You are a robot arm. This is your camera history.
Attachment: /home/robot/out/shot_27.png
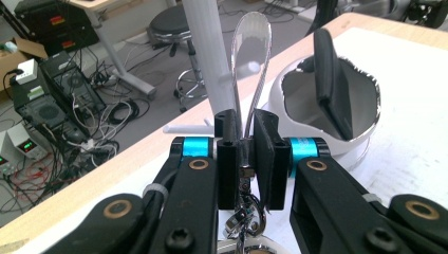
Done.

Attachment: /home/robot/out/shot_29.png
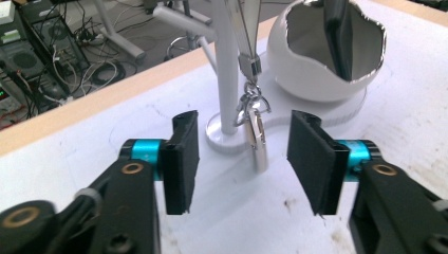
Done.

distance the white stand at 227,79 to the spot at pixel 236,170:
0.10 meters.
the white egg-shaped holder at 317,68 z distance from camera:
0.23 meters.
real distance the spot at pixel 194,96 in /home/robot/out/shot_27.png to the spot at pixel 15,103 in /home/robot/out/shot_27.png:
0.88 meters.
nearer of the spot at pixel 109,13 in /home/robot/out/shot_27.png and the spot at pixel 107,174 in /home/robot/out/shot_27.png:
The spot at pixel 107,174 in /home/robot/out/shot_27.png.
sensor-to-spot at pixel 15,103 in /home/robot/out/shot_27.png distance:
1.10 meters.
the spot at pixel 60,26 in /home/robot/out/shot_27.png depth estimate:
2.22 meters.
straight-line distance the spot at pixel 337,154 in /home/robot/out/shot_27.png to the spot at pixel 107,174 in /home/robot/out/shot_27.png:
0.35 meters.
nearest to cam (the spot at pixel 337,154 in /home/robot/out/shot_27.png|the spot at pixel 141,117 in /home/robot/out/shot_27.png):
The spot at pixel 337,154 in /home/robot/out/shot_27.png.
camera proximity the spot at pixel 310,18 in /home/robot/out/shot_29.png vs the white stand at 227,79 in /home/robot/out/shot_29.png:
The white stand at 227,79 in /home/robot/out/shot_29.png.
